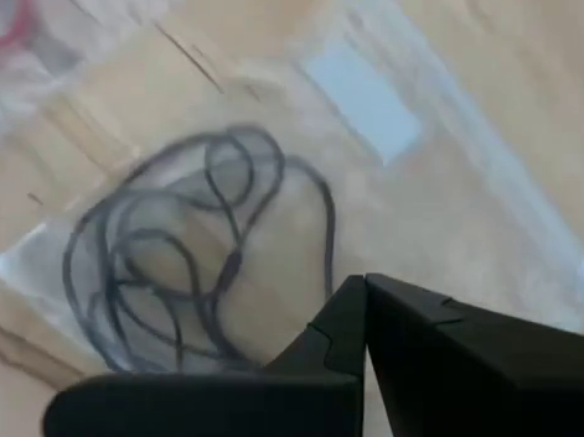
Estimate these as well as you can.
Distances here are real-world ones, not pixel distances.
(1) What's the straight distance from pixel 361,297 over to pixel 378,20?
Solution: Roughly 102 mm
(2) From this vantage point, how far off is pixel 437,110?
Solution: Roughly 143 mm
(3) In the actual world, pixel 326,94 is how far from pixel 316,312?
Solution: Roughly 75 mm
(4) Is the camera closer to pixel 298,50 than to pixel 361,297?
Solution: No
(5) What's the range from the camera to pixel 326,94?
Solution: Roughly 138 mm
